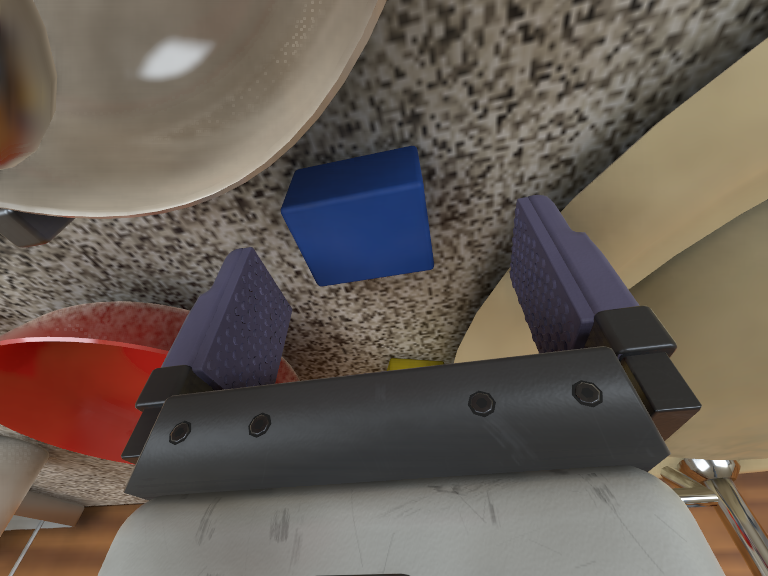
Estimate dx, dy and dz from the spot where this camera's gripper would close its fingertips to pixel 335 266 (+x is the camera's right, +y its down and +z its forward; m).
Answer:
(-0.021, 0.002, 0.002)

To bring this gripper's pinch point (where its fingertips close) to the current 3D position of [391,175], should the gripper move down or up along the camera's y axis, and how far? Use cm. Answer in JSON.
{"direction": "up", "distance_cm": 2.8}

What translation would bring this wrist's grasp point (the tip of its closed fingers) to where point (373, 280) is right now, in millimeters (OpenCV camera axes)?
(-7, 6, 50)

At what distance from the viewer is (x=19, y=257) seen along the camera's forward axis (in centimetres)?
16.8

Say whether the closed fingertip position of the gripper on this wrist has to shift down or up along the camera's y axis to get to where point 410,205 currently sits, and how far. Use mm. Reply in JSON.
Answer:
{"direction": "up", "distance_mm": 18}

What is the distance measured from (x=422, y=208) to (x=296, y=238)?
4.7 centimetres

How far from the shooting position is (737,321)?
0.163m

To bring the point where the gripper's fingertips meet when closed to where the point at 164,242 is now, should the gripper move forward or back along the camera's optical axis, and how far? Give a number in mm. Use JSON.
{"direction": "forward", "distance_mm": 30}

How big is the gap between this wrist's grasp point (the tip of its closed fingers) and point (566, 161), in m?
0.082

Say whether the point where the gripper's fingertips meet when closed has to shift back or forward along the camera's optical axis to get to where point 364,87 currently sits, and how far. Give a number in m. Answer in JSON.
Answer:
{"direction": "back", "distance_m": 0.018}

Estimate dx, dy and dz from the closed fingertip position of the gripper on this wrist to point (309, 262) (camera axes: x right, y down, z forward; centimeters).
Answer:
(-3.1, 0.0, 0.0)

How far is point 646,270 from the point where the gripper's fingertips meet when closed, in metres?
0.128

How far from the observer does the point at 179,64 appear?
9.5 centimetres

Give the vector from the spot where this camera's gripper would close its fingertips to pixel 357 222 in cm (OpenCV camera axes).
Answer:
(-1.1, -1.3, -1.4)

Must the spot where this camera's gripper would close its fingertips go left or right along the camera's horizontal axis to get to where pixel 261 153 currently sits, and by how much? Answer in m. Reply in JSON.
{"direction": "left", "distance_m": 0.031}

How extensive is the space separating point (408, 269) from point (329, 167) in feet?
0.164

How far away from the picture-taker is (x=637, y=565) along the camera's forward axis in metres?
0.042

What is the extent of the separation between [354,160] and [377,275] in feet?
0.149

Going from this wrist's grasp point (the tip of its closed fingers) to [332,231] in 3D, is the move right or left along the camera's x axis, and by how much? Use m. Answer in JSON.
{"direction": "left", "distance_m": 0.020}

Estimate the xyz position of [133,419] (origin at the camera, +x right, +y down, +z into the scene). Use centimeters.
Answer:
(-18.9, 9.9, 25.2)
